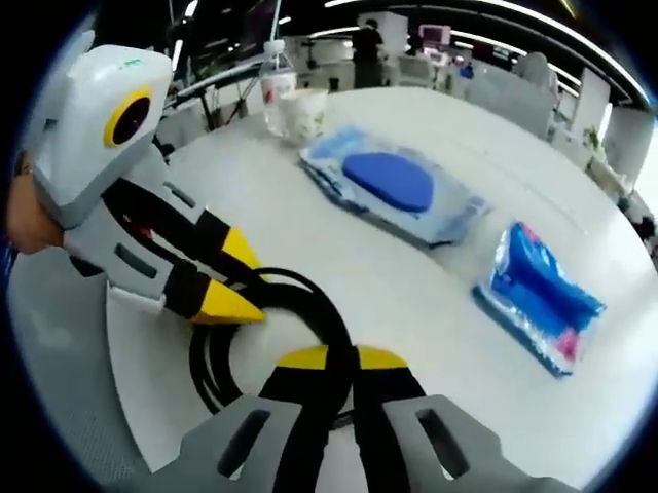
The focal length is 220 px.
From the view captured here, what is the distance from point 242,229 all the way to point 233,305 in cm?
10.3

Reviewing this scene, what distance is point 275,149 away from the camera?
298 mm

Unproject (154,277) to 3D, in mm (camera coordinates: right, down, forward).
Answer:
(-91, 14, 78)

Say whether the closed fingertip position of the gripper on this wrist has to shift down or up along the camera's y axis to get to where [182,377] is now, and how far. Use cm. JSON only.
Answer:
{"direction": "down", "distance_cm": 3.6}

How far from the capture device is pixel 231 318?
10.8cm

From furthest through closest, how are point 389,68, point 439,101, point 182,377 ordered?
point 389,68 > point 439,101 > point 182,377

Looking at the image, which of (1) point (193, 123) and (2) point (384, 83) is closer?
(1) point (193, 123)

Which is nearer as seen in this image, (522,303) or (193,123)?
(522,303)

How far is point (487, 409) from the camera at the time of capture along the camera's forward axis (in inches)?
3.43

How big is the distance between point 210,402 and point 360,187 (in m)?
0.223

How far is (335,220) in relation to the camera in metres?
0.194

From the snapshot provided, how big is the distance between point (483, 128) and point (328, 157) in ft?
1.505

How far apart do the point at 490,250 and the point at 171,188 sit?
0.836ft

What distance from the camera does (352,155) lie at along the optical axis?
0.796 ft

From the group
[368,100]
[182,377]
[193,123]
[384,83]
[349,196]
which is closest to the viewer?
[182,377]

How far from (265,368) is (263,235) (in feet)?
0.370

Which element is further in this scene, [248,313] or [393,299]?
[393,299]

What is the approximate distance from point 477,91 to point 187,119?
2596 mm

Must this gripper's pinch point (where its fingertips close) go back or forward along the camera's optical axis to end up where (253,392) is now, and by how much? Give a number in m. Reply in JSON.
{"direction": "back", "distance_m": 0.022}

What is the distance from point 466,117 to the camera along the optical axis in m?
0.455

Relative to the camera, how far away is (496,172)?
259 mm

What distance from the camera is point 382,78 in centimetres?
260.1

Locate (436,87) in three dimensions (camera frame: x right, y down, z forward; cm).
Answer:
(125.6, -210.4, 202.6)

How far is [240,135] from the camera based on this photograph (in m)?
0.365

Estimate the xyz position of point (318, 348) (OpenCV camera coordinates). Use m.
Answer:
(-0.010, 0.048, 0.098)

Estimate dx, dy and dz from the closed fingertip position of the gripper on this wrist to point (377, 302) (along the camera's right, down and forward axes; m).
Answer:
(0.015, -0.020, 0.016)

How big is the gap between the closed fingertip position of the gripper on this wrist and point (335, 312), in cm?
2.2
